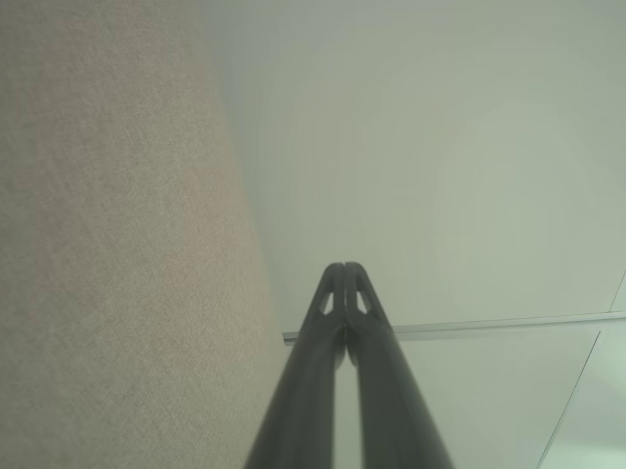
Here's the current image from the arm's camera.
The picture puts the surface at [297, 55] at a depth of 64.7cm.
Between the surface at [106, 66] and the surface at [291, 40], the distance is 52.2cm.
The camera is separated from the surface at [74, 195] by 16.9cm.
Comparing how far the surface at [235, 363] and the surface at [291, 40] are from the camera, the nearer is the surface at [235, 363].
